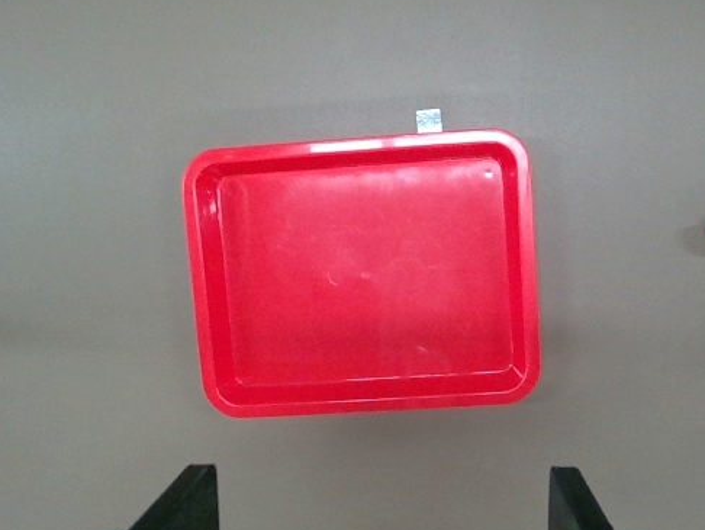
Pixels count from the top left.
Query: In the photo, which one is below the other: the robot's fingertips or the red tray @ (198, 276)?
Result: the robot's fingertips
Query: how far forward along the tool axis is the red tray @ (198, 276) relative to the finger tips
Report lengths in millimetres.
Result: 383 millimetres
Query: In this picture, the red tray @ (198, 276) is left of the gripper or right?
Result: left
